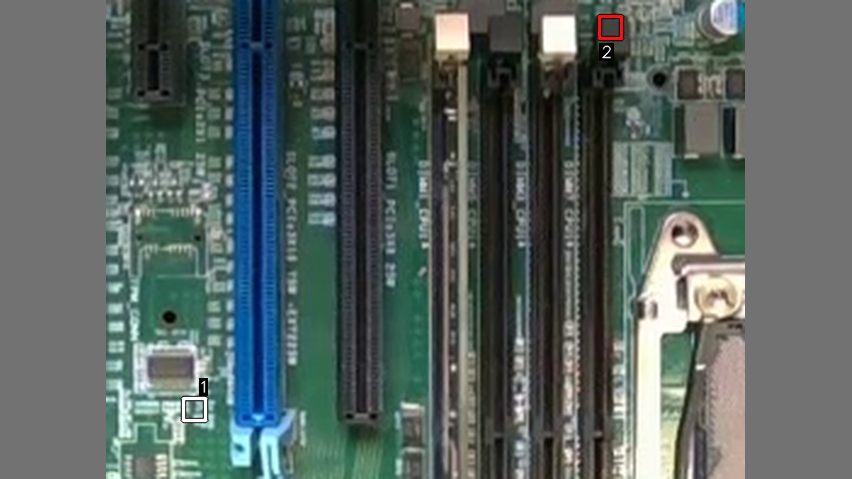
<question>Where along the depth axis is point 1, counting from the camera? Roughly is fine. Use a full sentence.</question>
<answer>The z-distance from the camera to point 1 is 201 mm.</answer>
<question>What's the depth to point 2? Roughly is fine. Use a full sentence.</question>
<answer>Point 2 lies at roughly 182 mm from the camera.</answer>
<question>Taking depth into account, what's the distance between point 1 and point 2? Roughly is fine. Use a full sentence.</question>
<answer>A string stretched from point 1 to point 2 would measure 114 mm.</answer>
